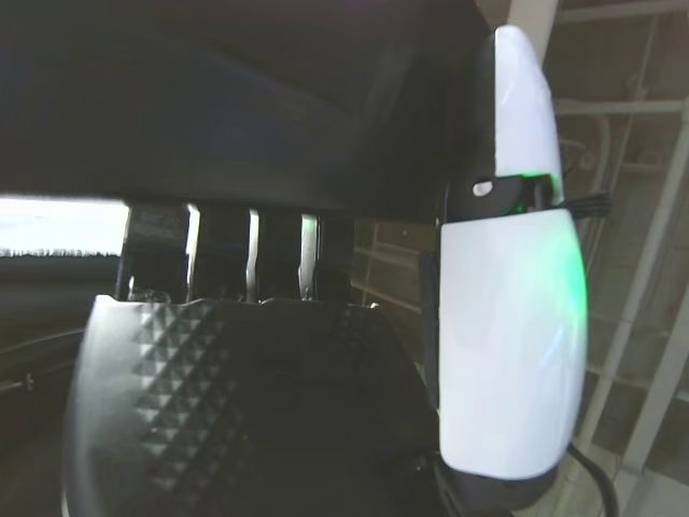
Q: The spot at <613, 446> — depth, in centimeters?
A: about 196.3 centimeters
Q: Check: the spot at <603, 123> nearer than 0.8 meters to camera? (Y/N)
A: N
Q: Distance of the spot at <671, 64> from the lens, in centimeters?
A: about 173.0 centimeters
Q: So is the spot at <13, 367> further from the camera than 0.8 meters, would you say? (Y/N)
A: N
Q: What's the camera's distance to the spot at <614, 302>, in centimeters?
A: about 190.0 centimeters
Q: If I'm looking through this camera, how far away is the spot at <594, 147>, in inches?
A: about 77.1 inches
